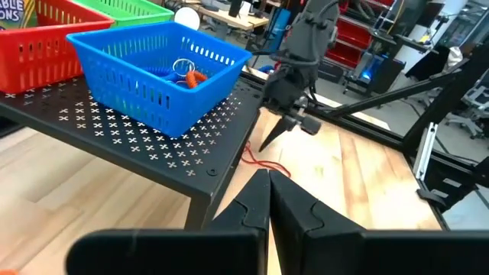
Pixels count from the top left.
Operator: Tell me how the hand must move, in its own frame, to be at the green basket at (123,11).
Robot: It's 19.0 centimeters to the left, 10.9 centimeters up and 30.1 centimeters forward in the gripper's frame.
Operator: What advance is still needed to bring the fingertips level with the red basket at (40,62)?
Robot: 11.1 centimeters forward.
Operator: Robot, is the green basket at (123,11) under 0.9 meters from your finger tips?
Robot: yes
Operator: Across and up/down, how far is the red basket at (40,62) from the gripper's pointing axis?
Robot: The sideways and vertical offset from the gripper's axis to the red basket at (40,62) is 17.9 centimeters to the left and 4.7 centimeters up.
